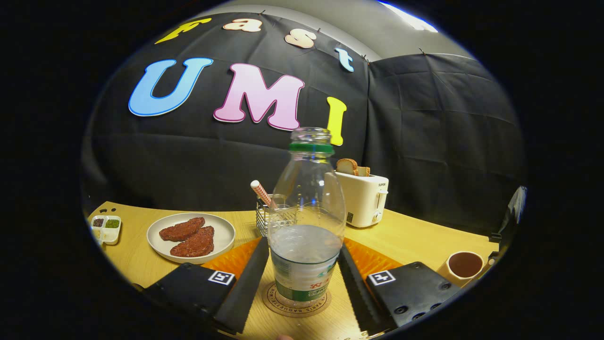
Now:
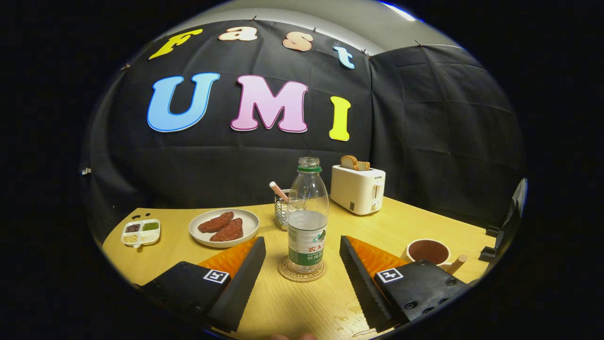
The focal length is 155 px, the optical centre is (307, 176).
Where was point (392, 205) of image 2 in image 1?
[392, 217]
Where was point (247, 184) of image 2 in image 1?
[225, 186]
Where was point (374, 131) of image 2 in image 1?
[368, 138]
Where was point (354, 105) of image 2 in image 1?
[350, 109]
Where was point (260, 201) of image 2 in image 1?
[238, 207]
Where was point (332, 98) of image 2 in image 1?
[328, 98]
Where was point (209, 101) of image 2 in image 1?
[195, 86]
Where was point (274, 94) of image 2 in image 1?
[268, 86]
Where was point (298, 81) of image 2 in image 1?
[295, 76]
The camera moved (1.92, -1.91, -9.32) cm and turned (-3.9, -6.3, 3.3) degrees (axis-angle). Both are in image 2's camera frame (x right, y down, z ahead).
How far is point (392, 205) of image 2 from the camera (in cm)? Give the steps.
In image 1: (392, 217)
Lens distortion: too large to triangulate
Depth by eye ≈ 55.9 cm
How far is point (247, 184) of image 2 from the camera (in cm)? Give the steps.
In image 1: (225, 186)
Lens distortion: too large to triangulate
Depth by eye ≈ 57.8 cm
